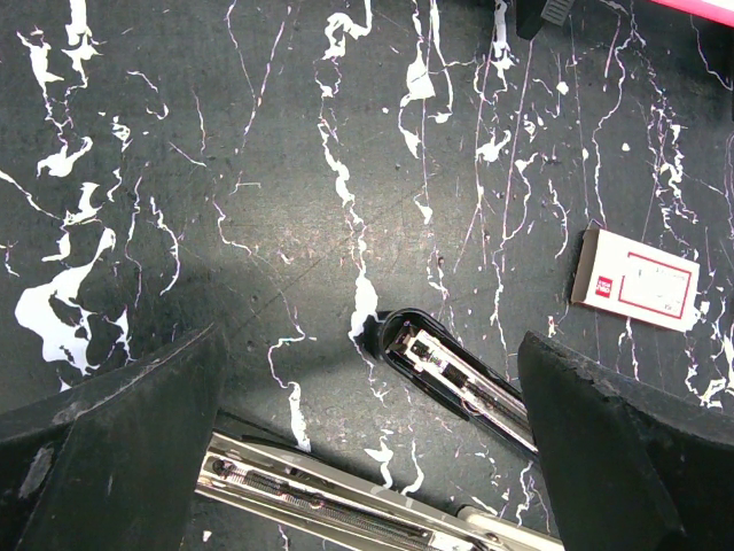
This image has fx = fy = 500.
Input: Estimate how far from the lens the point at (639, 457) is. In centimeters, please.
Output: Roughly 7.9 centimeters
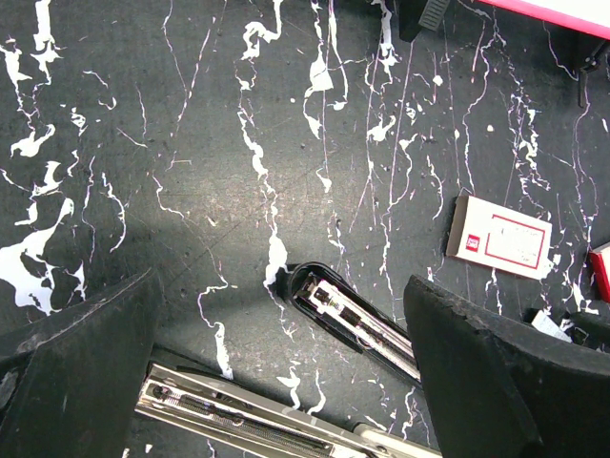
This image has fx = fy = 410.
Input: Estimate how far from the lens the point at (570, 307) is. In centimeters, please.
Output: Roughly 29.7 centimeters
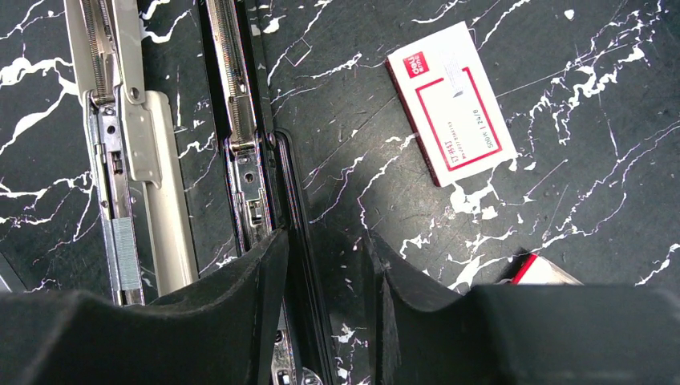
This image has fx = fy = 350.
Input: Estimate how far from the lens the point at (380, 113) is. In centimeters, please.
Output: Roughly 17.6 centimeters
